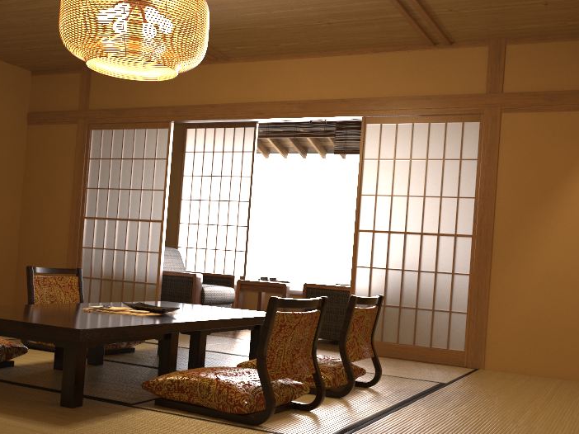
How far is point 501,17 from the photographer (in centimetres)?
518

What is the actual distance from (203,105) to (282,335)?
157 inches

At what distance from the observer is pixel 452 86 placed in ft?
18.9

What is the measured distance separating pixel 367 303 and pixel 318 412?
77cm

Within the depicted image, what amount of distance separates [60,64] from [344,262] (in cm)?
811

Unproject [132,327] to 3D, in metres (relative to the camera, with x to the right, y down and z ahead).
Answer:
(-0.71, 0.50, 3.28)

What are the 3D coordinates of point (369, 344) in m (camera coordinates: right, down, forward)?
(0.46, 0.73, 4.19)

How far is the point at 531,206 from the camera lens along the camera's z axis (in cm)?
542

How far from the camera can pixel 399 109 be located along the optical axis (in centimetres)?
592

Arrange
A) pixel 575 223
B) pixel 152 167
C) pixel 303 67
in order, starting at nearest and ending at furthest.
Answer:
1. pixel 575 223
2. pixel 303 67
3. pixel 152 167

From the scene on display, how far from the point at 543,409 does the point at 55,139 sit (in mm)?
5488

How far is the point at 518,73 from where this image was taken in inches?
219

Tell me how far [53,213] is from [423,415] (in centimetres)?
505

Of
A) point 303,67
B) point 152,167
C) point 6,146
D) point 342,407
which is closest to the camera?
point 342,407

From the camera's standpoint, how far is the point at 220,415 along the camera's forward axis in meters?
3.10

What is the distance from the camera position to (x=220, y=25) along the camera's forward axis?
578 cm

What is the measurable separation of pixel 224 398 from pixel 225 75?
4145mm

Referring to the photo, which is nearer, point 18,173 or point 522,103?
point 522,103

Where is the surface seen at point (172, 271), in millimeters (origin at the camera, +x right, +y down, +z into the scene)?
(-1146, 540, 7151)

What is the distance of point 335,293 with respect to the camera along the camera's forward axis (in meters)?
6.40

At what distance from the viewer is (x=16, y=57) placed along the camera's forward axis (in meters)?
7.17

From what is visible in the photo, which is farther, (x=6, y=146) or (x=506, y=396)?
(x=6, y=146)

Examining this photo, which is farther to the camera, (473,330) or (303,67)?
(303,67)
